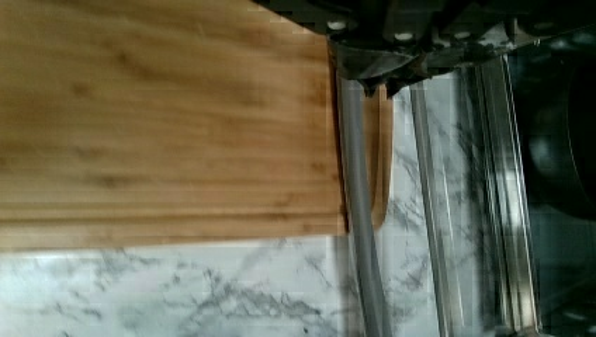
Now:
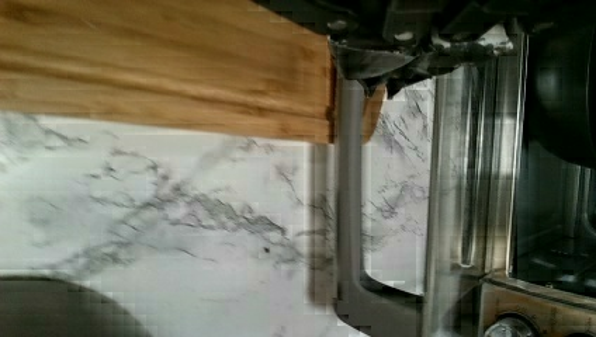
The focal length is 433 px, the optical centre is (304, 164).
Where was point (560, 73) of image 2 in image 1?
[549, 141]
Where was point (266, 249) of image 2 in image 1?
[305, 330]
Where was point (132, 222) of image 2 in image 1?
[196, 318]
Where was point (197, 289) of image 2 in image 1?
out of view
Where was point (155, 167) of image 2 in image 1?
[209, 272]
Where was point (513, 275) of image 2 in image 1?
[545, 332]
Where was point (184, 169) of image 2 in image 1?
[232, 270]
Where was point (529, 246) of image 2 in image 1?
[562, 300]
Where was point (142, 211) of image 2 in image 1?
[202, 308]
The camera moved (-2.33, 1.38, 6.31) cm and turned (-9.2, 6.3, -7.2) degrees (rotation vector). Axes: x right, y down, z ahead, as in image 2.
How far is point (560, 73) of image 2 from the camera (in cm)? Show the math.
Same point in image 1: (549, 141)
Lens distortion: small
With the camera's turn undone = (549, 141) rotated by (9.2, -6.3, 7.2) degrees = (498, 101)
Parallax in x = 498 - 560 = -62 px
Pixels from centre = 498 - 304 = 194 px
Depth = (focal length · move right - pixels from centre · move ahead) / parallax = (433 · (-2.33) - 194 · 6.31) / (-62) = (-1008.89 - 1224.14) / (-62) = -2233.03 / (-62) = 36.0 cm
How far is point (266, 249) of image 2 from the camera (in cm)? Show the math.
Same point in image 1: (305, 330)
Lens distortion: small
With the camera's turn undone = (305, 330) rotated by (9.2, -6.3, 7.2) degrees = (242, 251)
Parallax in x = 242 - 266 = -24 px
Pixels from centre = 242 - 304 = -62 px
Depth = (focal length · move right - pixels from centre · move ahead) / parallax = (433 · (-2.33) - (-62) · 6.31) / (-24) = (-1008.89 - (-391.22)) / (-24) = -617.67 / (-24) = 25.7 cm
